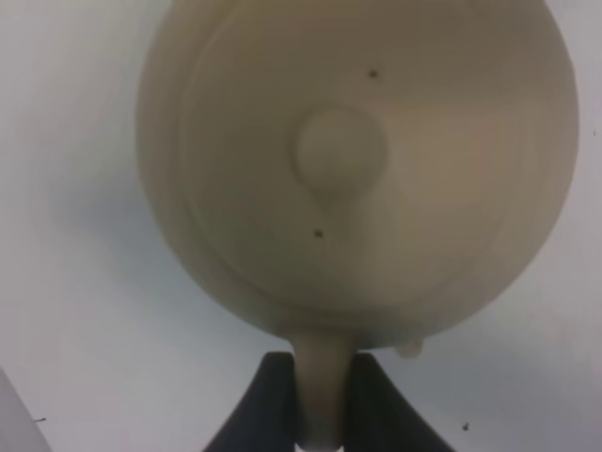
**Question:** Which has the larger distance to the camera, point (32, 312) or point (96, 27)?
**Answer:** Point (32, 312).

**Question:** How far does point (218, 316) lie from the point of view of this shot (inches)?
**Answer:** About 11.2 inches.

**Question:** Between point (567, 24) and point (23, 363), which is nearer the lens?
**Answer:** Point (567, 24).

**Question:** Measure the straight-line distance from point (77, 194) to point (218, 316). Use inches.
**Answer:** About 3.6 inches.

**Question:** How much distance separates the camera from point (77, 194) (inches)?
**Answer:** About 11.2 inches.

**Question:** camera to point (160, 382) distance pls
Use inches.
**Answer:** About 12.0 inches.

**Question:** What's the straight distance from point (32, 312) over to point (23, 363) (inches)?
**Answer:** About 1.7 inches.

